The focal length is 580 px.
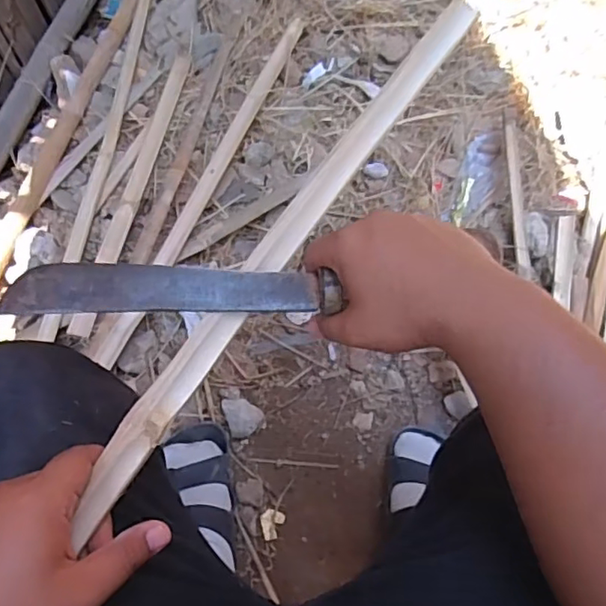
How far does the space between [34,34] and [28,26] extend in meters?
0.014

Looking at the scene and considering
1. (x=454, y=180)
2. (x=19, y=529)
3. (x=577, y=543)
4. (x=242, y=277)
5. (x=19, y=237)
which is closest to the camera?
(x=577, y=543)

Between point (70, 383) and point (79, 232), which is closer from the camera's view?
point (70, 383)

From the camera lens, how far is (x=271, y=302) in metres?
0.394

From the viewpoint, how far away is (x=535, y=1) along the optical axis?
1068 millimetres

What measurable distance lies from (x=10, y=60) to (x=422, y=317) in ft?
2.886

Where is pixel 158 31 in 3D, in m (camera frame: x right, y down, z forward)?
(-0.265, -0.494, 1.057)

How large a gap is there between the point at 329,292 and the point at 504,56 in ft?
2.645

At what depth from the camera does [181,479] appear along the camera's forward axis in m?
0.693

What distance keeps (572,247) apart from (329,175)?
0.533m

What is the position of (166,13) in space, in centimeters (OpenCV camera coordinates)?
(-25.2, -53.3, 106.9)

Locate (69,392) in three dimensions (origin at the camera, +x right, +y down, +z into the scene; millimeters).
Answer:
(-166, 63, 401)

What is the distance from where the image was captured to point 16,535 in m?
0.301

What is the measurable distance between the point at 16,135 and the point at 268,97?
16.03 inches

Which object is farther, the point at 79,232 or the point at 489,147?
the point at 489,147

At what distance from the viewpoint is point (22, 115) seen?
90.4cm

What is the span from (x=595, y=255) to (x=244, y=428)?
0.536 m

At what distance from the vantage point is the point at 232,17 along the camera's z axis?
1057mm

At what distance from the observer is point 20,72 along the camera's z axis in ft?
3.025

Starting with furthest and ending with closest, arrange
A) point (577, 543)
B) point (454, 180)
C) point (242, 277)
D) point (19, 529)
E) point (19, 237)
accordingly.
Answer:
point (454, 180), point (19, 237), point (242, 277), point (19, 529), point (577, 543)

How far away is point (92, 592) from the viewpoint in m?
0.311

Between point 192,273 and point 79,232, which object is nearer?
point 192,273

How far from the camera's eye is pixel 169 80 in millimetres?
994
